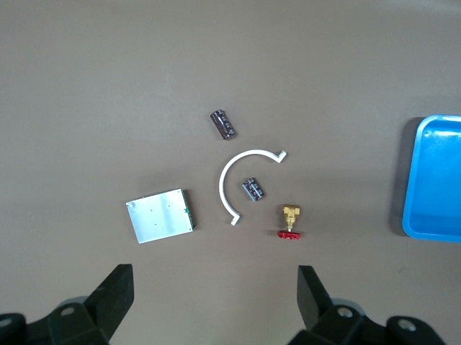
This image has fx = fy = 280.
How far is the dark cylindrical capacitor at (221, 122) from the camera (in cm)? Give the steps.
Actual size ≈ 6.4 cm
Edge pixels: (215, 112), (230, 138)
Size in pixels = √((230 − 215)² + (138 − 112)²) = 30 px
Distance from the camera = focal length × actual size / size in pixels = 280 × 6.4 / 30 = 59.7 cm
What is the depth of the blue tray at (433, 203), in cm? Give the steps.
Actual size ≈ 26.0 cm
Edge pixels: (431, 116), (431, 238)
Size in pixels = 238 − 116 = 122 px
Distance from the camera = focal length × actual size / size in pixels = 280 × 26.0 / 122 = 59.7 cm
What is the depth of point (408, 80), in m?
0.58
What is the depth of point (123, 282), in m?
0.14
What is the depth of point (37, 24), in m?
0.61
